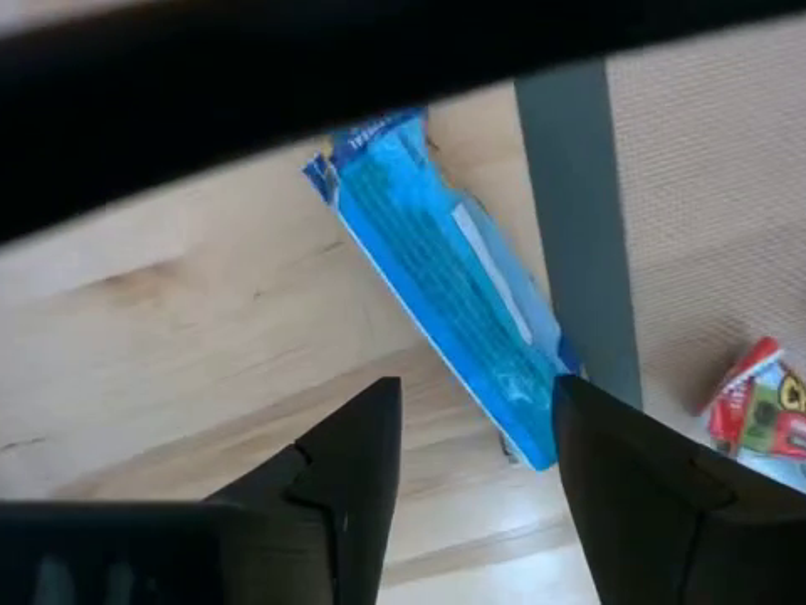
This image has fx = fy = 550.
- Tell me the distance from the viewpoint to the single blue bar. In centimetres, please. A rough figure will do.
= 14
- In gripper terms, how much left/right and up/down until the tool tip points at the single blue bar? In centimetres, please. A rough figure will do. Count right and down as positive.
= (-1, -1)
